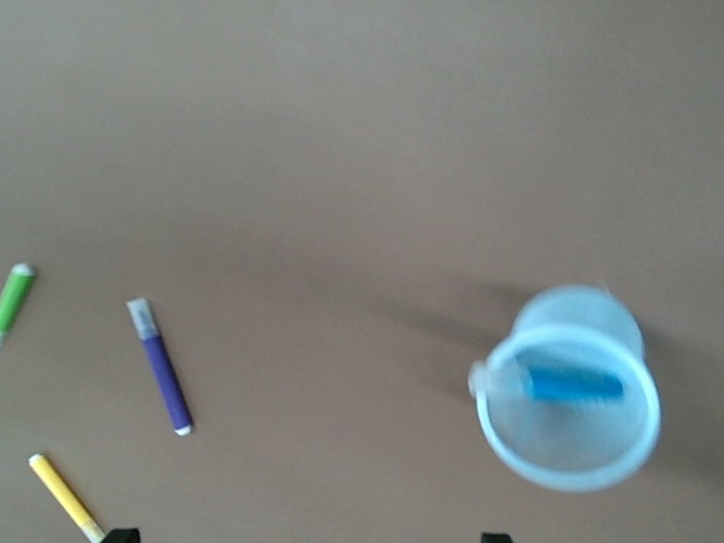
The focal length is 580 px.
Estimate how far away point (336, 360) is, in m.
0.456
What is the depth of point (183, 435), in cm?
55.2
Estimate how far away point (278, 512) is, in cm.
53.3
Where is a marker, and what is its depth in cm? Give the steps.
Pixel: (140, 313)
Edges: (135, 299), (186, 434)
Size in the image = sqrt((186 - 135)^2 + (434 - 299)^2) = 144 px
True size: about 13.3 cm
Depth = focal length * true size / size in the image = 580 * 13.3 / 144 = 53.6 cm
